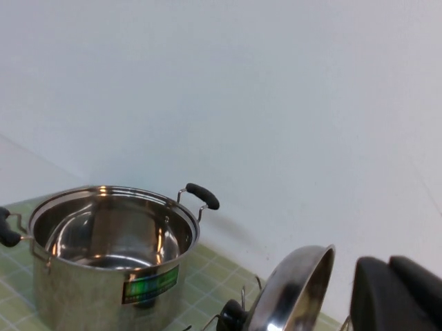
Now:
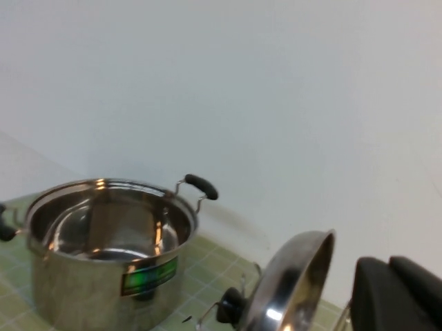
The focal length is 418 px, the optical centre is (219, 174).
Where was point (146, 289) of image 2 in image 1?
[146, 297]
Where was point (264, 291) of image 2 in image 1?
[264, 305]
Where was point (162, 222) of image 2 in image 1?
[164, 229]
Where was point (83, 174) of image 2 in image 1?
[86, 178]
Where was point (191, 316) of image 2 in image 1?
[191, 326]
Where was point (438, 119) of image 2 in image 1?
[439, 138]
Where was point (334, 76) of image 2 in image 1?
[338, 92]
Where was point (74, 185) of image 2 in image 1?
[77, 191]
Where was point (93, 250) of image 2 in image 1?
[95, 256]
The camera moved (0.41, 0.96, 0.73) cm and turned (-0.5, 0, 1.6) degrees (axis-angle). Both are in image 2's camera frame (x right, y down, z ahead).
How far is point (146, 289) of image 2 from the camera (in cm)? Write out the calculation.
Same point in image 1: (146, 297)
Lens distortion: small
Corrected for the turn = (146, 297) rotated by (0.5, 0, -1.6) degrees = (150, 295)
Disparity in y = 295 - 289 = 6 px, too small to triangulate
Depth by eye ~ 51.4 cm
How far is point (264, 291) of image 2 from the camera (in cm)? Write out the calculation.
Same point in image 1: (264, 305)
Lens distortion: small
Corrected for the turn = (264, 305) rotated by (0.5, 0, -1.6) degrees = (267, 300)
Disparity in y = 300 - 291 = 9 px, too small to triangulate
Depth by eye ~ 36.9 cm
